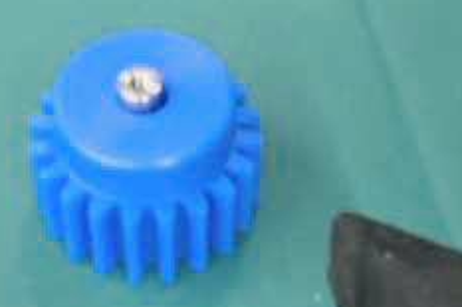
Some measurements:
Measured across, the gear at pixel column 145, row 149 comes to 6.3 centimeters.
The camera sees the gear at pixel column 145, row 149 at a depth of 33.2 centimeters.
